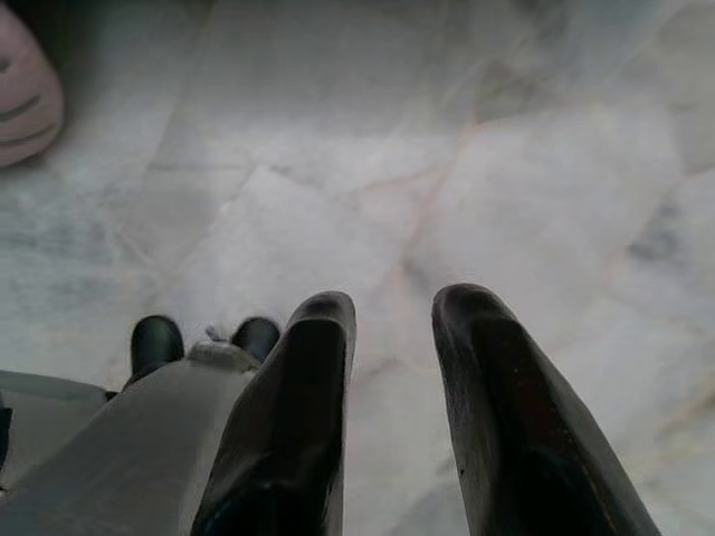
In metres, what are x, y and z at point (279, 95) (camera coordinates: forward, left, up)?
(0.648, 0.111, 0.236)

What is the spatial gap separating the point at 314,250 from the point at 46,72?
38.3cm

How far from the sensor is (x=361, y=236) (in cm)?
64.5

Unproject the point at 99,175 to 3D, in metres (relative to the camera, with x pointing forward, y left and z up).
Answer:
(0.630, 0.358, 0.118)

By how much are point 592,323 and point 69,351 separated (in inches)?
29.16

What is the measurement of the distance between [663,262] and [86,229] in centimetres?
83.2

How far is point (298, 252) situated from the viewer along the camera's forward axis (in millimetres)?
640

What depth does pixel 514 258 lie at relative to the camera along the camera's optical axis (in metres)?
0.656

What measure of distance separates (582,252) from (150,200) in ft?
2.048

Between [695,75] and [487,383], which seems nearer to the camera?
[487,383]

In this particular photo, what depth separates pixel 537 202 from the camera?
0.661 meters

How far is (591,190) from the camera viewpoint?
66.9 centimetres

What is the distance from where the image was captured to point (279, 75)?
0.649 metres

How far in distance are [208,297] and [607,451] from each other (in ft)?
2.026

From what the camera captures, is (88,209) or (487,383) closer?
(487,383)

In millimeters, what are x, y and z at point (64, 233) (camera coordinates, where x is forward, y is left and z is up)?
(624, 404, 37)

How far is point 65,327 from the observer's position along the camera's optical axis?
61.9 centimetres

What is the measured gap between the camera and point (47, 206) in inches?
24.59

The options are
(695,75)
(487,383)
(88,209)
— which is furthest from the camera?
(695,75)

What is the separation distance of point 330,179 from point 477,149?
21.9 centimetres

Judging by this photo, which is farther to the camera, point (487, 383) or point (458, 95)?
point (458, 95)

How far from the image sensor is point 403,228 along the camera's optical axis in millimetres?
649

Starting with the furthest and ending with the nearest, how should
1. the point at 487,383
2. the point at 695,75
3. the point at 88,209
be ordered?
1. the point at 695,75
2. the point at 88,209
3. the point at 487,383
